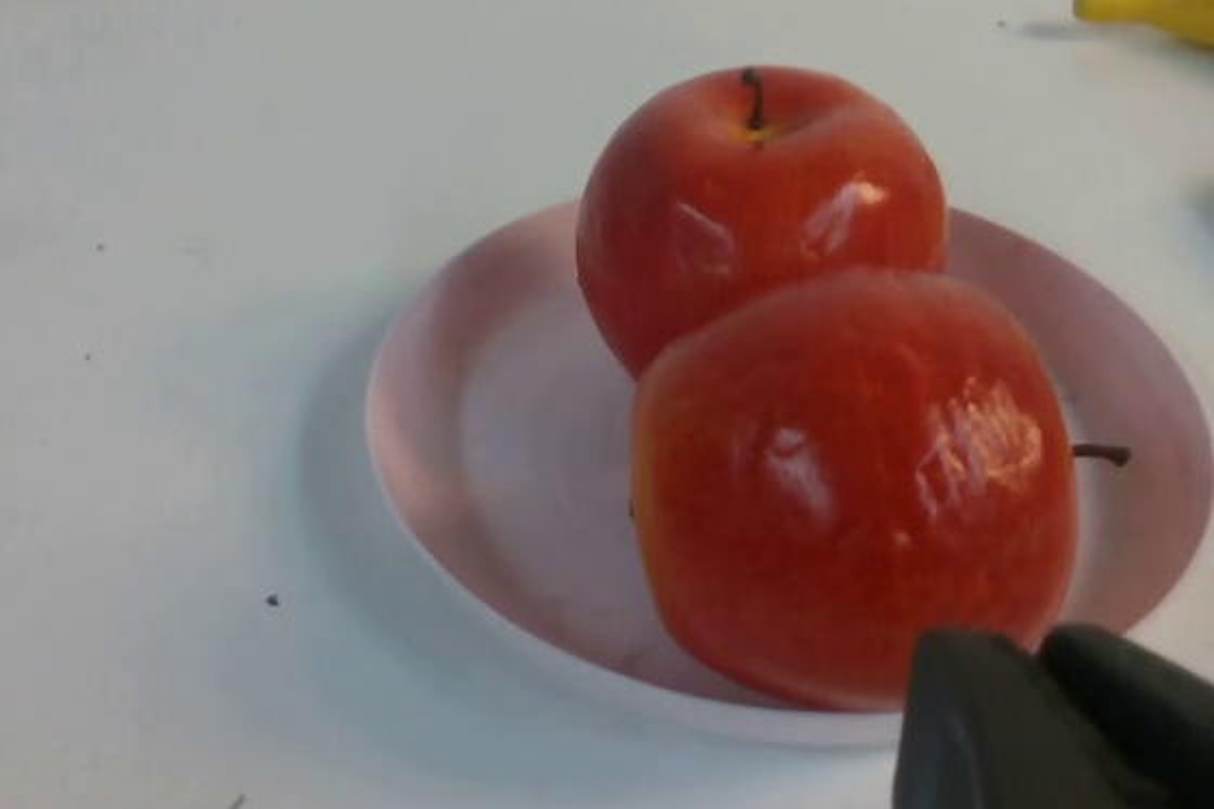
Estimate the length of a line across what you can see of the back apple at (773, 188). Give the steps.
Real size ≈ 7.6 cm
Edges: (577, 256), (915, 139)
Size in the image = sqrt((915 - 577)^2 + (256 - 139)^2) = 358 px
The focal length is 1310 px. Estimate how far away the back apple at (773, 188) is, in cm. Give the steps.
Depth = focal length * real size / size in the image = 1310 * 7.6 / 358 = 27.8 cm
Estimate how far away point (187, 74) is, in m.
0.46
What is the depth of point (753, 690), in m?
0.26
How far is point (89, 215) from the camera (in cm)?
39.2
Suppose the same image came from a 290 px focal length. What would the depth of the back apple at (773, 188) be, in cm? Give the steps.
Depth = focal length * real size / size in the image = 290 * 7.6 / 358 = 6.2 cm
